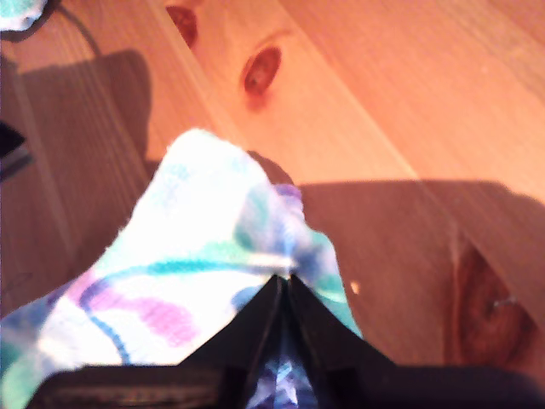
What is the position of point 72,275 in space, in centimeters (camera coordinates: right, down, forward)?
(-9.3, 3.3, 17.8)

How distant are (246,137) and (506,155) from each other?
98 millimetres

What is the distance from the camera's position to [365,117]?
0.497 feet

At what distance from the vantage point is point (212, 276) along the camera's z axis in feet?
0.425

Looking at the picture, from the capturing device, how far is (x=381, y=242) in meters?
0.138

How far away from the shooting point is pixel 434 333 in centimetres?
12.5

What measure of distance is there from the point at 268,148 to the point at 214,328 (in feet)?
0.245

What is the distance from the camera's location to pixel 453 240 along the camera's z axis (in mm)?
131

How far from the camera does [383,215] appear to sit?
140 mm

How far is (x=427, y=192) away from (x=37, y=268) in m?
0.177

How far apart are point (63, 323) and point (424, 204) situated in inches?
5.27

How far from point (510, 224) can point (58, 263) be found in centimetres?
18.8

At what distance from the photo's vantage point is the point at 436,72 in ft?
0.483

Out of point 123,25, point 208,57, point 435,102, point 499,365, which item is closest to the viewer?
point 499,365

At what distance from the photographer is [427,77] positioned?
148 millimetres

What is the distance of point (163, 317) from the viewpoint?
0.132 meters

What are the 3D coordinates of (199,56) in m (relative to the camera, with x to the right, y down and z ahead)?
(-0.037, -0.071, 0.186)

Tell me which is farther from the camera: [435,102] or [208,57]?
[208,57]

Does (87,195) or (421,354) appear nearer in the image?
(421,354)

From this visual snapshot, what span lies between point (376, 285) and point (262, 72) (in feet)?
0.340

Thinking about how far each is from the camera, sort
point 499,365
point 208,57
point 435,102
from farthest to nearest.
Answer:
point 208,57 > point 435,102 > point 499,365

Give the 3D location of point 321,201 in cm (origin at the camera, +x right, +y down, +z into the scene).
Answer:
(1.7, -0.1, 14.9)

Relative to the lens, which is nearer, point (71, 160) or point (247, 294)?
point (247, 294)
